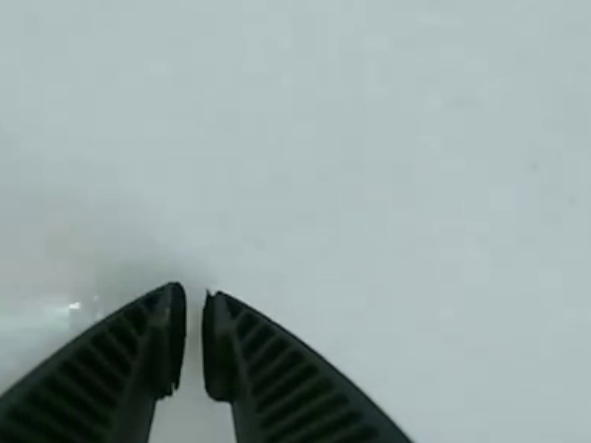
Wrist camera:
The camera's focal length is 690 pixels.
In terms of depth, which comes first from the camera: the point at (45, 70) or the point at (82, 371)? the point at (82, 371)
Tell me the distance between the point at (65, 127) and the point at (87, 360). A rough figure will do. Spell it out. six centimetres
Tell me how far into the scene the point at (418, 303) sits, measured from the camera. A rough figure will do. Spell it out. seventeen centimetres
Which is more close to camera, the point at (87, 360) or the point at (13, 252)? the point at (87, 360)
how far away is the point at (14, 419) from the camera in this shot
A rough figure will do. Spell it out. nine centimetres
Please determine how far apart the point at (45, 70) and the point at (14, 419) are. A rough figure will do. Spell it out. seven centimetres
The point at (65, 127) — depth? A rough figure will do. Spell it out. fourteen centimetres
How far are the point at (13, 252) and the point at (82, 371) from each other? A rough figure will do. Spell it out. five centimetres
